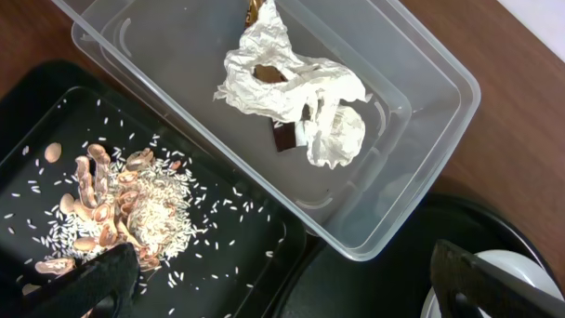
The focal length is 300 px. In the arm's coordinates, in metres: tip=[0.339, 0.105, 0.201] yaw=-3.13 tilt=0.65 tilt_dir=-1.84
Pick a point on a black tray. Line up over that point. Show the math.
Black tray: pixel (49, 112)
Where the gripper would land: (241, 218)
Gap right in the picture ≈ -0.177 m
Gap up in the picture ≈ 0.094 m
Picture right, in the arm's axes = (cos(yaw), sin(yaw)) = (cos(-3.13), sin(-3.13)) = (-1.000, -0.012)
Picture up, in the arm's axes = (-sin(yaw), cos(yaw)) = (0.012, -1.000)
Move = gap right · picture right + gap up · picture up = -0.177 · (-1.000, -0.012) + 0.094 · (0.012, -1.000) = (0.178, -0.092) m
Target = tip + move = (0.339, 0.105) + (0.178, -0.092) = (0.517, 0.013) m
Length of the move = √(0.178² + (-0.092)²) = 0.200 m
Lined up before the move (within 0.02 m)? 0.200 ≥ 0.02, so no
